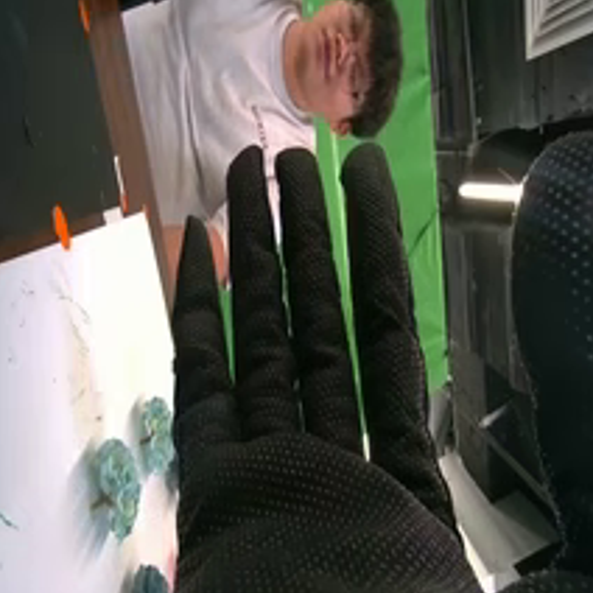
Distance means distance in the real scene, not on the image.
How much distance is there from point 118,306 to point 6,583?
179 mm

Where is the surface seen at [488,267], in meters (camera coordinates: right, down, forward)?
(1.549, -0.133, 2.525)

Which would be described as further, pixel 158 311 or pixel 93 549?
pixel 158 311

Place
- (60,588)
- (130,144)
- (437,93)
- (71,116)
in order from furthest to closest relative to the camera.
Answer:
(437,93) → (130,144) → (71,116) → (60,588)

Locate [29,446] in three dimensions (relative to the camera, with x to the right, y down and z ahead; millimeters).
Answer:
(-157, 50, 185)

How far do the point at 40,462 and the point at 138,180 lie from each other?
285 millimetres

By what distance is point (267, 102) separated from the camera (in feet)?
2.417

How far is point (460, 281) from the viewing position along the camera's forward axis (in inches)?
113.03

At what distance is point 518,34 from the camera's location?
6.684 feet

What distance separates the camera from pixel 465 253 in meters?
2.740

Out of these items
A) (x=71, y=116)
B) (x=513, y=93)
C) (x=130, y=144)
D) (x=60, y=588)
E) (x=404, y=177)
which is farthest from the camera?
(x=513, y=93)

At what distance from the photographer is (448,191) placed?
2805mm

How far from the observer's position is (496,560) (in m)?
2.870

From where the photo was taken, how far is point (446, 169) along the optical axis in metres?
2.809

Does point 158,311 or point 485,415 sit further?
point 485,415

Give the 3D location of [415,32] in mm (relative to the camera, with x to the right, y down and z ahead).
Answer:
(562, -703, 1483)

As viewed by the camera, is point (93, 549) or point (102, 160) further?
point (102, 160)

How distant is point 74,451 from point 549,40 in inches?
87.76

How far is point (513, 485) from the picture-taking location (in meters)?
3.214

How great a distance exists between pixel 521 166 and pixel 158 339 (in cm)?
251.1

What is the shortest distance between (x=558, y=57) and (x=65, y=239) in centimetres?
244.3

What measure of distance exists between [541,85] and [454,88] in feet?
2.445

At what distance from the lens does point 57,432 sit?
8.23 inches
